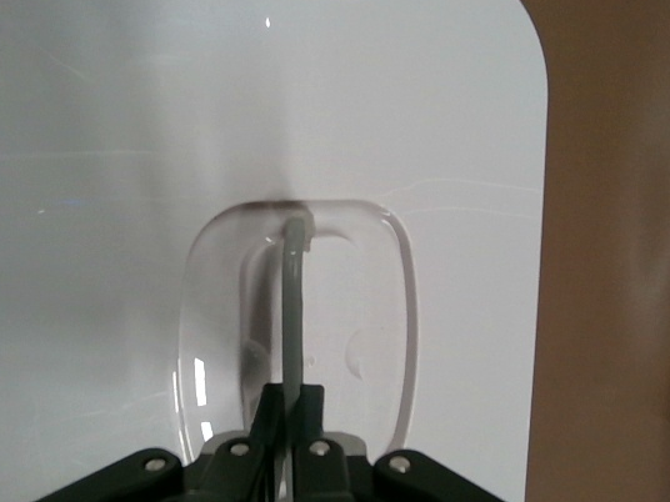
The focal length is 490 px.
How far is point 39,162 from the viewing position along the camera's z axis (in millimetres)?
163

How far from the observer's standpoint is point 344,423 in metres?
0.212

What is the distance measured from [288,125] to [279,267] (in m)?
0.056

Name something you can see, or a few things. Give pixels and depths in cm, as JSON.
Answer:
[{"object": "thin grey handle", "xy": [293, 309], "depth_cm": 16.1}]

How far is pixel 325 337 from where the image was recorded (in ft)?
0.672

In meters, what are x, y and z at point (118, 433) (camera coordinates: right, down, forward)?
(-0.083, 0.070, 0.182)

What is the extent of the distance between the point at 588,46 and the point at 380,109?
1.005 ft

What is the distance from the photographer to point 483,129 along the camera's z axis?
216mm

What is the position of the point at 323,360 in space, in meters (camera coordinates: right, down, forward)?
(-0.005, 0.046, 0.205)

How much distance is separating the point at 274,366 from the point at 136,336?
0.179 feet

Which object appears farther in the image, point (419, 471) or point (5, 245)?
point (5, 245)

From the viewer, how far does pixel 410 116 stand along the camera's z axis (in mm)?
205

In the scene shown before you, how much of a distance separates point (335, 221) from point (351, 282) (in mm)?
27

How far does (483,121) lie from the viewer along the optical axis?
215mm

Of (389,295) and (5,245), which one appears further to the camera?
(389,295)

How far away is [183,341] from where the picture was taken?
186mm

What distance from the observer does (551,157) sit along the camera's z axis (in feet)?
1.338

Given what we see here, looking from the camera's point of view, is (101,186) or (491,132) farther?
(491,132)
